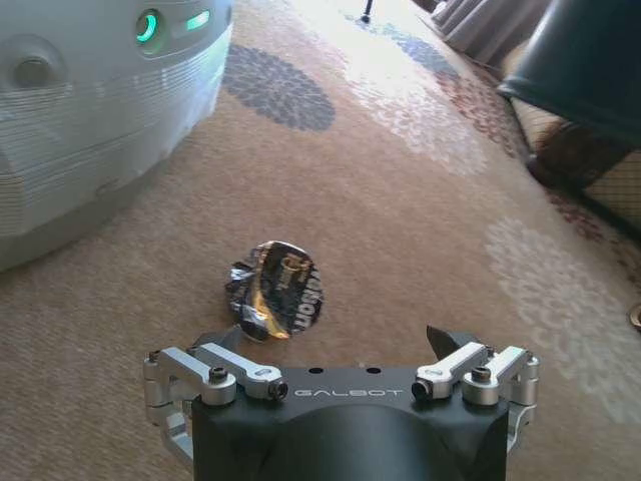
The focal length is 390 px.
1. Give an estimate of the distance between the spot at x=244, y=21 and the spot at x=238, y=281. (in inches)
28.4
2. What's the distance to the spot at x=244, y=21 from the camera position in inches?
33.3
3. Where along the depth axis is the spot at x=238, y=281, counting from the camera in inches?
13.8
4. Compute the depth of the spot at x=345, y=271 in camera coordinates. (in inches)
19.0
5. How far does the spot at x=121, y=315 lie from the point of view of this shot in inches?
12.5
